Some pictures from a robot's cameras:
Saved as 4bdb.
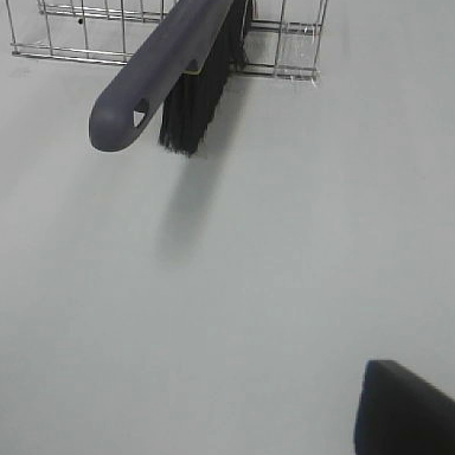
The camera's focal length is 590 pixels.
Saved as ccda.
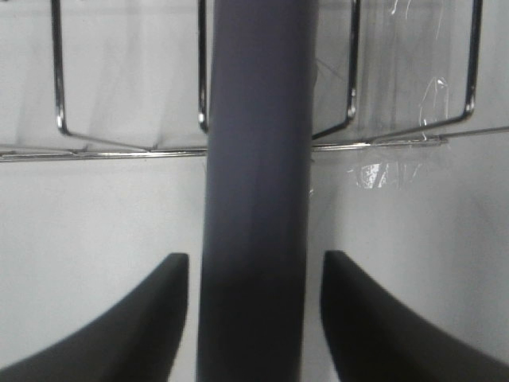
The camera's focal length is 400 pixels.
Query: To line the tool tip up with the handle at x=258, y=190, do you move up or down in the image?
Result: Up.
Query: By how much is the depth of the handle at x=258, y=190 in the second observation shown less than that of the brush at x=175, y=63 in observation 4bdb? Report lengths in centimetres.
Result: 29.7 cm.
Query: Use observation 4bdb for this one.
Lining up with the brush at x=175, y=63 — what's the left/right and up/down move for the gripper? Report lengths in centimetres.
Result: Right 1.1 cm; up 4.6 cm.
